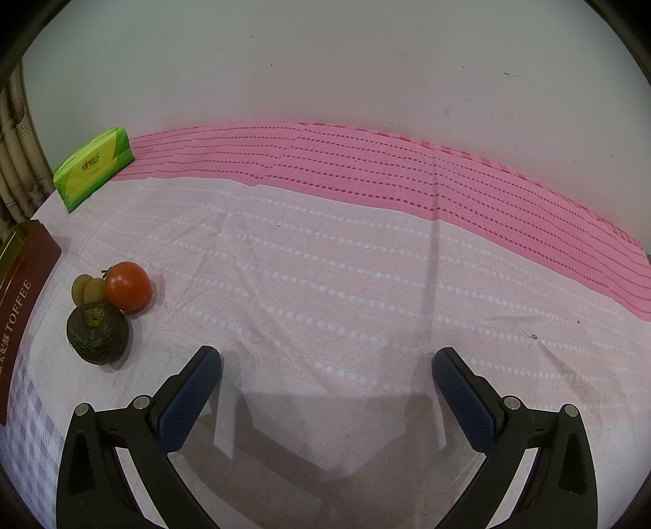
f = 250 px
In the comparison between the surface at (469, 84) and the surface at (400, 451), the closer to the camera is the surface at (400, 451).
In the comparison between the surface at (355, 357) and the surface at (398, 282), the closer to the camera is the surface at (355, 357).
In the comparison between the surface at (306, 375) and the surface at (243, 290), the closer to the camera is the surface at (306, 375).
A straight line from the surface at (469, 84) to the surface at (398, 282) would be 24.8 cm long.
